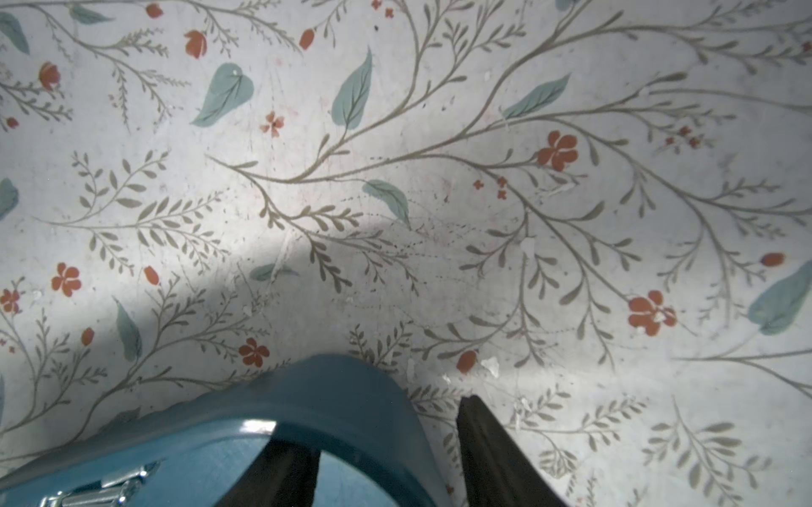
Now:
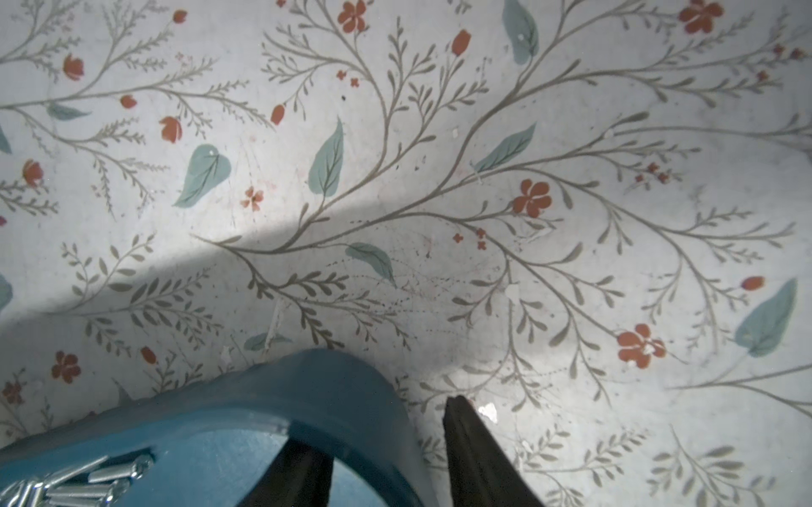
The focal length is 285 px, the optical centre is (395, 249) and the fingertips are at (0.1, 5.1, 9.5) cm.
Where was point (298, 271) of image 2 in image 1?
[312, 203]
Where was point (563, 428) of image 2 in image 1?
[565, 388]
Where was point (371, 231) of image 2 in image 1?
[391, 169]
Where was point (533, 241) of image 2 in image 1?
[554, 195]
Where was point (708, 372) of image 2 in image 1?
[717, 345]
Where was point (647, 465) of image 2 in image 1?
[645, 434]
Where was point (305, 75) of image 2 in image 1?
[339, 0]
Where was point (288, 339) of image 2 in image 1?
[295, 272]
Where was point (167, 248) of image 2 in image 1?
[181, 167]
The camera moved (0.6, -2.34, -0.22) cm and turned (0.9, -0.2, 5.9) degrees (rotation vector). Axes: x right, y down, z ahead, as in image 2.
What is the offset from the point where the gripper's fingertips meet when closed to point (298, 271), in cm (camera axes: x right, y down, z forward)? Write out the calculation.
Match in image 1: (312, 203)
Lens distortion: small, but non-square pixels can throw off triangulation
Depth by eye ≈ 13.4 cm
Right of the camera = (x - centre x) × depth / focal length = (298 - 395) × 13.4 / 285 = -4.6 cm
Down from the camera = (y - centre y) × depth / focal length = (271 - 249) × 13.4 / 285 = 1.0 cm
From the fingertips = (right, down, depth) - fingertips = (-4.6, 1.0, 13.4) - (0.1, 5.1, 9.5) = (-4.7, -4.1, 3.9) cm
Between the fingers? no
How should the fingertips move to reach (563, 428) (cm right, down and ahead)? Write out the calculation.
Match in image 1: (565, 388)
Lens distortion: small
Without the rotation = (565, 388) rotated by (-0.9, 0.2, -5.9) degrees = (581, 375)
Disparity in y = 375 - 428 = -53 px
Pixels from centre = 375 - 249 = 126 px
Depth = (focal length × move down - pixels from centre × move ahead) / disparity = (285 × (-2.34) - 126 × (-0.22)) / (-53) = (-666.9 - (-27.72)) / (-53) = -639.18 / (-53) = 12.1 cm
Right of the camera ≈ 7.2 cm
Down from the camera ≈ 7.1 cm
From the fingertips = (right, down, depth) - fingertips = (7.2, 7.1, 12.1) - (0.1, 5.1, 9.5) = (7.1, 2.0, 2.6) cm
Between the fingers? no
